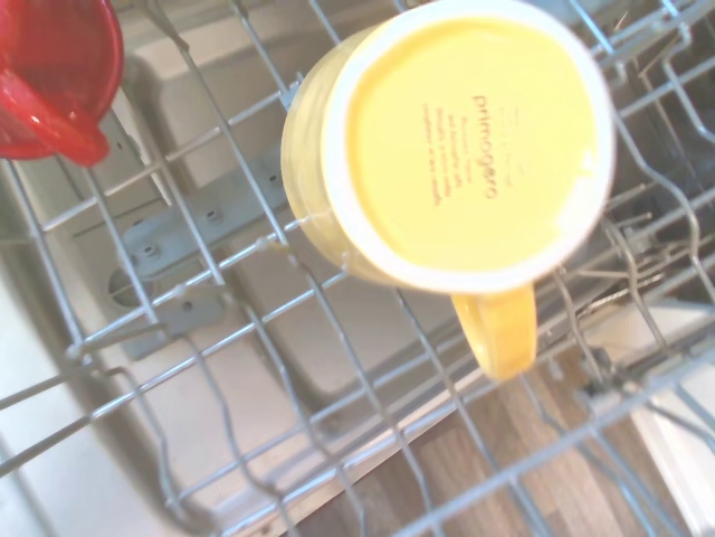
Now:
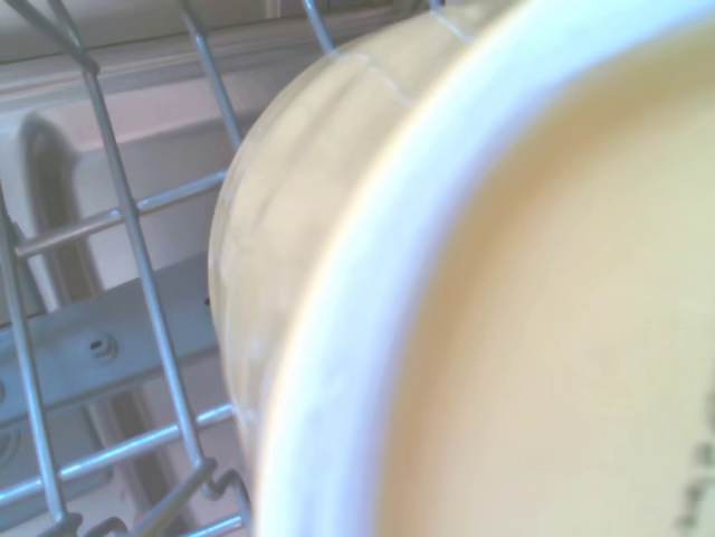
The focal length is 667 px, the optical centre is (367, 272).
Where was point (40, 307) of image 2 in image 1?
[154, 195]
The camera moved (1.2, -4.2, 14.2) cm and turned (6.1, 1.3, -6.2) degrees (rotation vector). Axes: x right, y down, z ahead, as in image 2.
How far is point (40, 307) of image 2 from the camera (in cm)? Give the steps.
Match in image 1: (154, 195)
Lens distortion: small
Without the rotation = (154, 195) rotated by (-6.1, -1.3, 6.2) degrees = (145, 243)
Shift in x = 145 - 40 = 105 px
Pixels from centre = 145 - 367 = -222 px
Depth = (focal length · move right - pixels from centre · move ahead) / shift = (667 · 1.2 - (-222) · 14.2) / 105 = (800.4 - (-3152.4)) / 105 = 3952.8 / 105 = 37.6 cm
